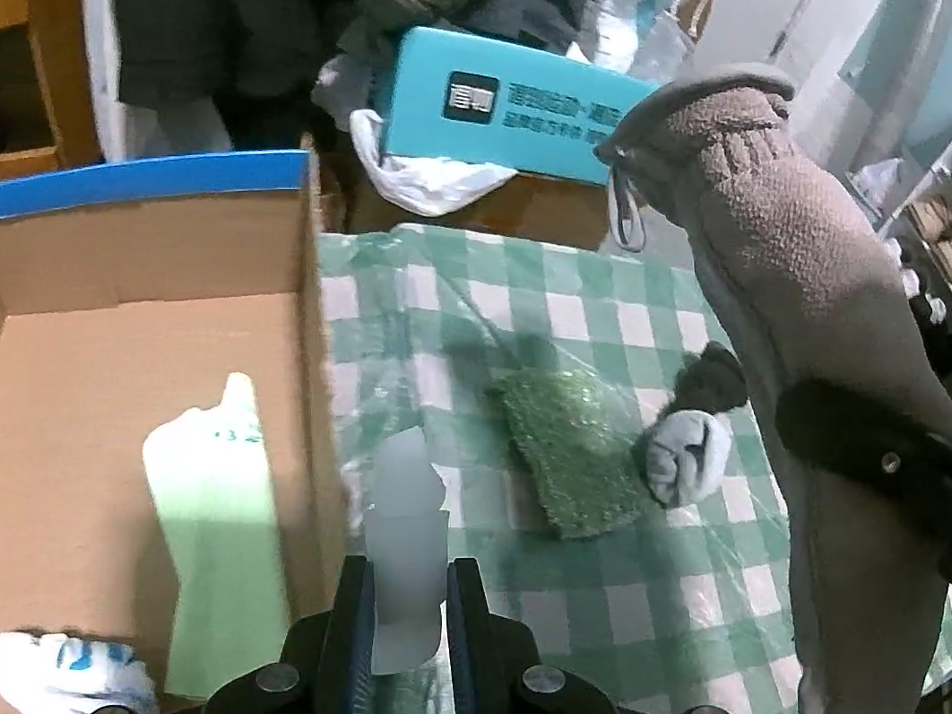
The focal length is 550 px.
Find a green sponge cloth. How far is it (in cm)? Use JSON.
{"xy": [569, 435], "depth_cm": 31.7}
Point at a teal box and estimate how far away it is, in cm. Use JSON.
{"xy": [470, 99], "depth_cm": 46.3}
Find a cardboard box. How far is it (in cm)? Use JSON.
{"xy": [56, 317], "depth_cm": 30.8}
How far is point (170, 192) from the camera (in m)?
0.249
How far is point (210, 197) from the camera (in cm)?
25.8
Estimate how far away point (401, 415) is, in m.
0.301
